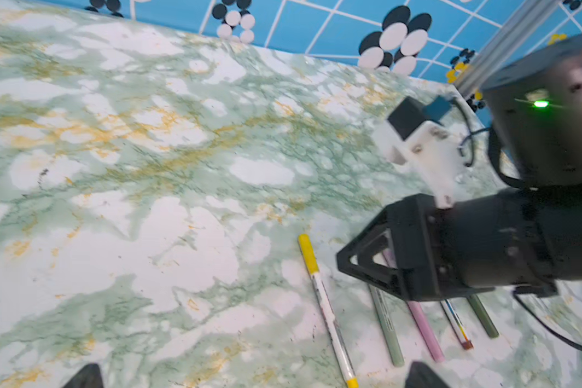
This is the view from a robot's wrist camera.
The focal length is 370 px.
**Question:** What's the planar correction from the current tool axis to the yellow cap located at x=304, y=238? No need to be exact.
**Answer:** Shift 6 cm to the right and 15 cm down.

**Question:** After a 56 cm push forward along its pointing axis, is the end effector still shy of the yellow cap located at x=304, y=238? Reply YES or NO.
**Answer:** NO

